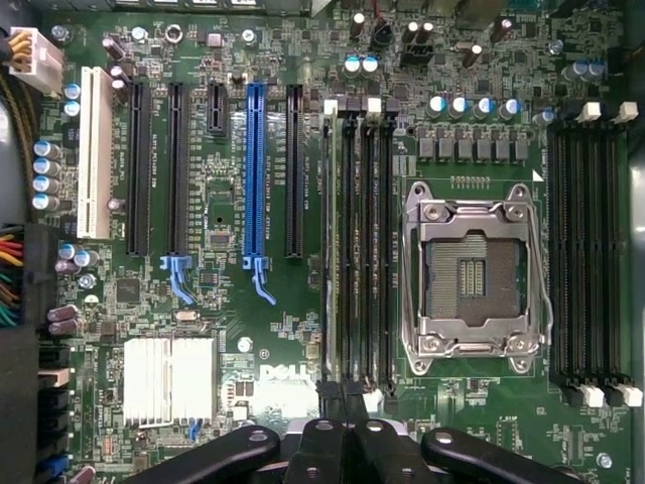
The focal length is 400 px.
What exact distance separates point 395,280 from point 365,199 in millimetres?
46

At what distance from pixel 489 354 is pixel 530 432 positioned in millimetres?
50

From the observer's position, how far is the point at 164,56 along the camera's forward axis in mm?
213

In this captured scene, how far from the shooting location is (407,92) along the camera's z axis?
21.7 cm

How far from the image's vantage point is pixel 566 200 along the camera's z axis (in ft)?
0.713

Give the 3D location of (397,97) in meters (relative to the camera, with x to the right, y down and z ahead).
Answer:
(0.041, -0.082, 0.216)

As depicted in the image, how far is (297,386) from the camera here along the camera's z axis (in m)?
0.210

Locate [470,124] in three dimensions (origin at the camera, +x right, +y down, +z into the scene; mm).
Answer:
(82, -67, 217)

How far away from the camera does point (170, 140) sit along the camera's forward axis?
0.205 metres

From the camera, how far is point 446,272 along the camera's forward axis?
0.212 meters

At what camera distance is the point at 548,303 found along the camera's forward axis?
8.24 inches

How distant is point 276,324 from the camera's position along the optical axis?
0.210 m

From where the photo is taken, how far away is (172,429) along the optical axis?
0.207 metres

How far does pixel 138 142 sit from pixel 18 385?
0.125 m

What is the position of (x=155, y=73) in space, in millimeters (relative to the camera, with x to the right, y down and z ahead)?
(-89, -93, 212)

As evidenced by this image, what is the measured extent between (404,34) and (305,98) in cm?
6.3

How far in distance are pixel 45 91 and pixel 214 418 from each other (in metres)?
0.192

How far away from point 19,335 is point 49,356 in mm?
32
